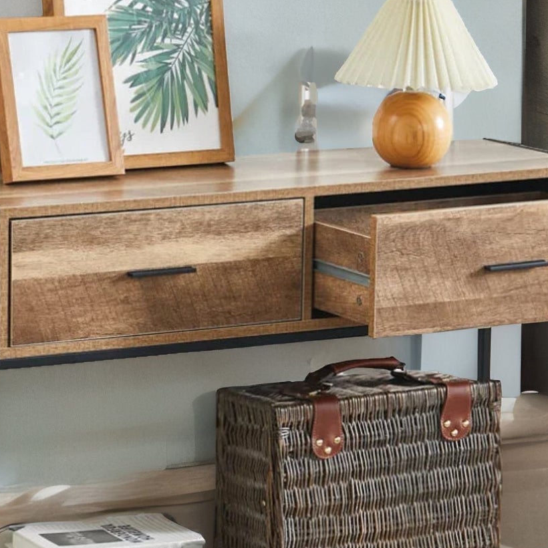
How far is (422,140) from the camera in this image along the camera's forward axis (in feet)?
15.3

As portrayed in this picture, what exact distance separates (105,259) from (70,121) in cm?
37

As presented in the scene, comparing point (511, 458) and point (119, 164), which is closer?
point (119, 164)

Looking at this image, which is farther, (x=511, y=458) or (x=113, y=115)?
(x=511, y=458)

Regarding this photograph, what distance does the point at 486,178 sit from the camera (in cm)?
465

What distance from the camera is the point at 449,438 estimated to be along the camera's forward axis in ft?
15.8

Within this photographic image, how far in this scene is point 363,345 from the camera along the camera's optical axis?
17.5ft

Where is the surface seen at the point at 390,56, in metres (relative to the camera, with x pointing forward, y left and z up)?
(4.65, -0.19, 0.35)

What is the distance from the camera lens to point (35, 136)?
14.4 ft

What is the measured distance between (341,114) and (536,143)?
1.76 feet

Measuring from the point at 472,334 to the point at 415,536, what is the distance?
78 cm

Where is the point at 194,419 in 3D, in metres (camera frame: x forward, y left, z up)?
(5.06, 0.14, -0.26)

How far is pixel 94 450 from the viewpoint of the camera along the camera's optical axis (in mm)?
4922

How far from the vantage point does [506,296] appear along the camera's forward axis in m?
4.36

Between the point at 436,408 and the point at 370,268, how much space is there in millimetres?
680

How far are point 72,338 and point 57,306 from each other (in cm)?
6

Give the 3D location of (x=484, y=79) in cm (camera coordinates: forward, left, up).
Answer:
(471, -35, 32)

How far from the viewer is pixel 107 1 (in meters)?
4.65

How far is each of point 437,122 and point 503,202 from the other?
0.20m

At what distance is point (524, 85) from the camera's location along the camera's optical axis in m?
5.46
